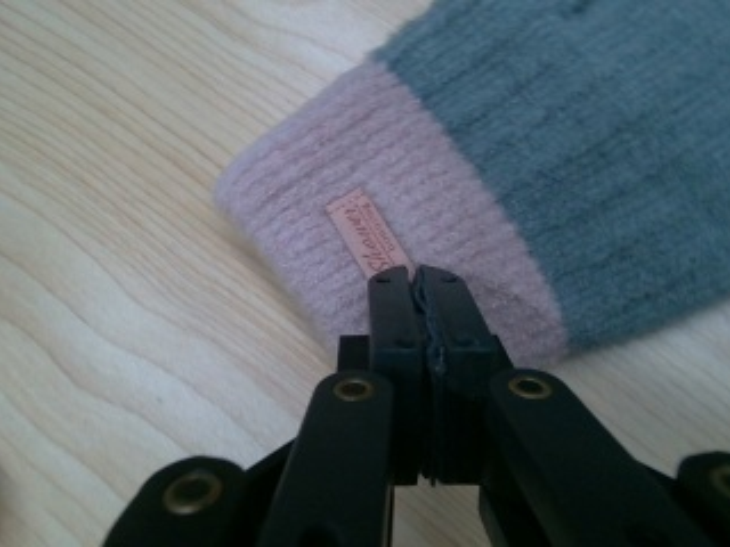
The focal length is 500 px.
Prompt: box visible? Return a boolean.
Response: false

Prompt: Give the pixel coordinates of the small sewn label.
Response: (368,235)

